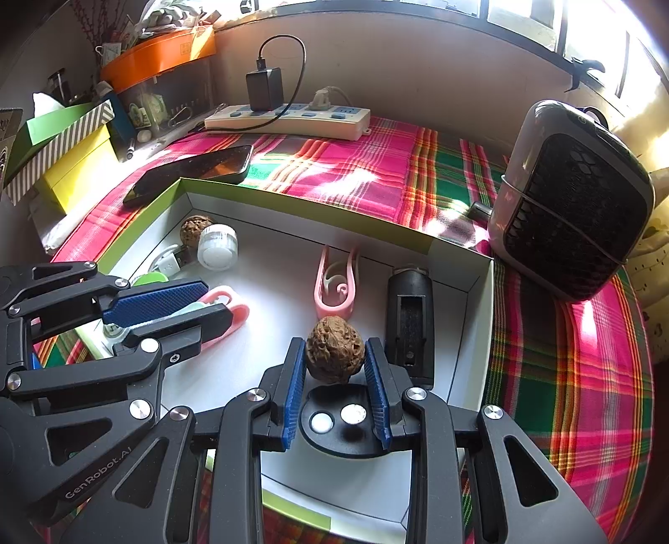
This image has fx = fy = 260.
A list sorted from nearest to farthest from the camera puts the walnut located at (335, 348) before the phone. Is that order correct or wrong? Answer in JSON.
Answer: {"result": "correct"}
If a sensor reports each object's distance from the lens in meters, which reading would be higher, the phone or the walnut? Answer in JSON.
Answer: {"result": "the phone"}
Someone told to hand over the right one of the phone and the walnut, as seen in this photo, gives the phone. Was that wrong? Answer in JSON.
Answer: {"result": "yes"}
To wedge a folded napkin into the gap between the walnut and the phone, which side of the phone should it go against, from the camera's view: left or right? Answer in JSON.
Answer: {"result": "right"}
